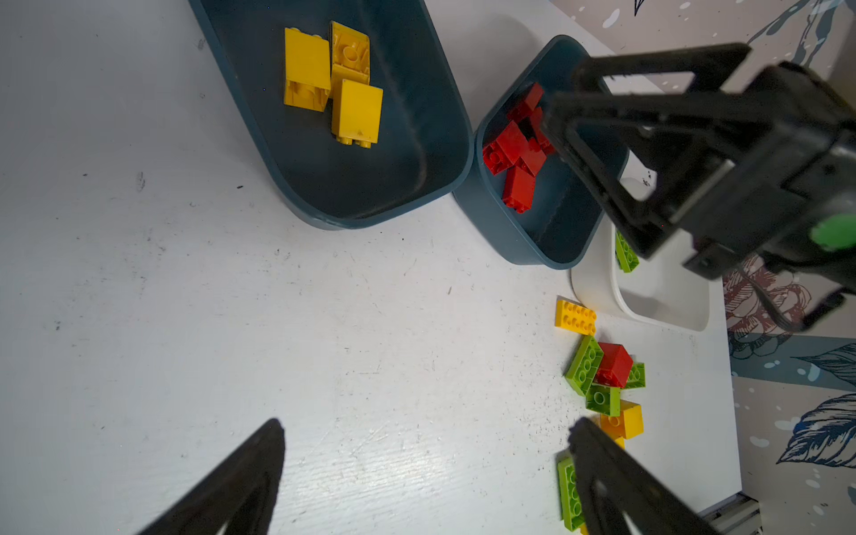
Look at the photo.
1. Does sliding the white container seen at (661, 294) across to the yellow lego seen at (307, 49) bring it closer to the camera or take it farther from the camera?
closer
2. Quick check: is the yellow lego seen at (307, 49) less than 2cm wide?
no
3. To reach the green lego seen at (590, 353), which way would the yellow lego seen at (307, 49) need to slide across the image, right or left?
right
